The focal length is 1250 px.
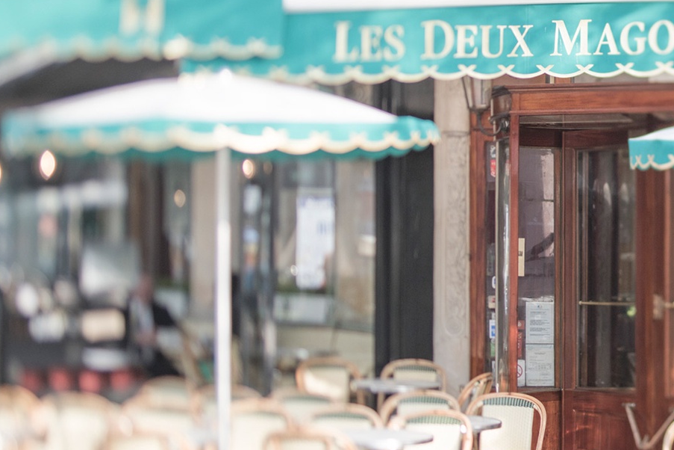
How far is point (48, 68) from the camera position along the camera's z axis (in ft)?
30.4

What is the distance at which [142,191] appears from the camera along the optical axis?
1138cm

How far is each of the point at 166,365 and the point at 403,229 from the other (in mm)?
2455

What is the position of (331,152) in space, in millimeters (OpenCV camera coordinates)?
(-44, -554, 9644)

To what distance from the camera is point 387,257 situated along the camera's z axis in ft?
34.5

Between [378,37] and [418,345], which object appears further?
[418,345]

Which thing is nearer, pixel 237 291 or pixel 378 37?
pixel 378 37

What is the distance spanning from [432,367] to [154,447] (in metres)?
3.87

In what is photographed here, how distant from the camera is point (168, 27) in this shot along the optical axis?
6518 millimetres

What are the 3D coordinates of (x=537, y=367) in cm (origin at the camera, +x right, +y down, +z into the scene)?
(169, 120, 1049)

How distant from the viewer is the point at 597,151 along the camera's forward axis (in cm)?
1040

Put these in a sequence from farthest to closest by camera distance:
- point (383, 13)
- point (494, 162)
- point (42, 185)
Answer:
point (42, 185) → point (494, 162) → point (383, 13)

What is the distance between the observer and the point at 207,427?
24.3 ft

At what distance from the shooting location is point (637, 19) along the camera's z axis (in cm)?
637

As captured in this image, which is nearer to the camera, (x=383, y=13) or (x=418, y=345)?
(x=383, y=13)

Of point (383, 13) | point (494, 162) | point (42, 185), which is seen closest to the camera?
point (383, 13)

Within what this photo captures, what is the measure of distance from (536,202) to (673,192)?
1.18 metres

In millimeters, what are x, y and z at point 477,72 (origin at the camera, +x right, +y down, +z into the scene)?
(748, -811, 6643)

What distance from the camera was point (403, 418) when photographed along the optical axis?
720 centimetres

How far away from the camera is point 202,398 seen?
8.25 m

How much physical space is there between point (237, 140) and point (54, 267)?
5844 mm

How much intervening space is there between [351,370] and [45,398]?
2.90m

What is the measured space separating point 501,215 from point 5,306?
13.5ft
